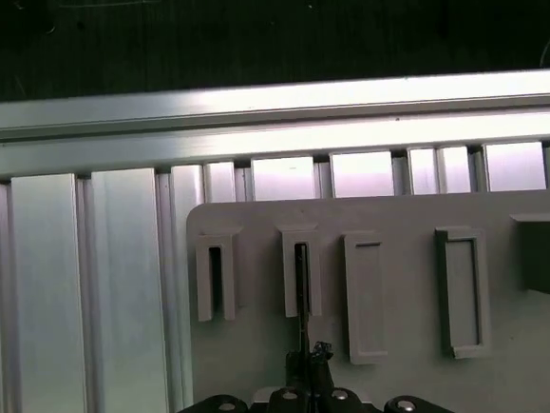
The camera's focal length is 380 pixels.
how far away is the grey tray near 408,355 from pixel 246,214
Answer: 10.3 centimetres
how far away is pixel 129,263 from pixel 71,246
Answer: 2.9 centimetres
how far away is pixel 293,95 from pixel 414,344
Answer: 13.4 centimetres
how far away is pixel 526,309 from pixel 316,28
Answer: 99.1 centimetres
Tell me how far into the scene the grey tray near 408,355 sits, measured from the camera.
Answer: 17.8 centimetres
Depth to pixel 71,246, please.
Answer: 18.3 centimetres
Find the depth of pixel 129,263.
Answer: 18.3 centimetres
